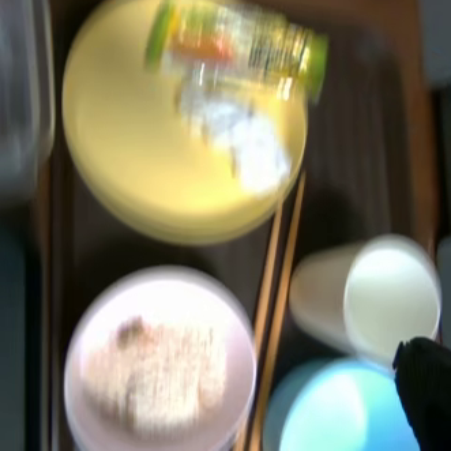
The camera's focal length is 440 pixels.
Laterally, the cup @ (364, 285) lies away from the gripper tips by 121 millimeters to the right.
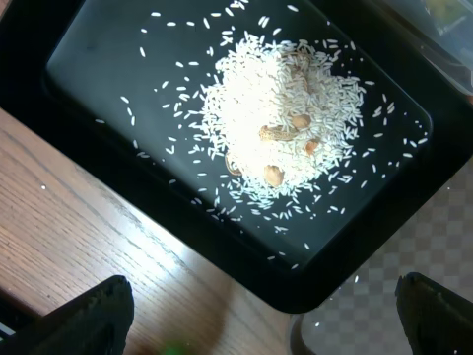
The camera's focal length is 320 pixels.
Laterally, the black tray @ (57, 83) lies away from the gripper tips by 149 millimeters to the left.
